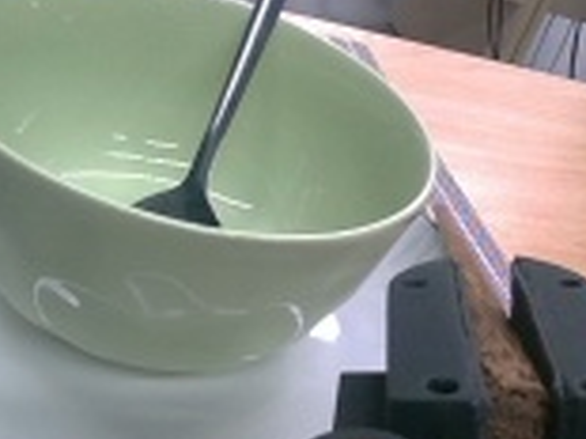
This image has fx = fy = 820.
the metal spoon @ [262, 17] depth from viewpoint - 0.244 metres
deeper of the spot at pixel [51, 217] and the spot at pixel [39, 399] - the spot at pixel [39, 399]
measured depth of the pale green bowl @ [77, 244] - 0.161 metres
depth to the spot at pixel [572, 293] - 0.095 metres
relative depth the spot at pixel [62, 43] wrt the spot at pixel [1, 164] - 0.076 metres
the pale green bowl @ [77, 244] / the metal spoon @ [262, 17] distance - 0.108 metres
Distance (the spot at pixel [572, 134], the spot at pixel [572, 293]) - 0.395 metres
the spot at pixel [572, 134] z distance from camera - 0.463 metres
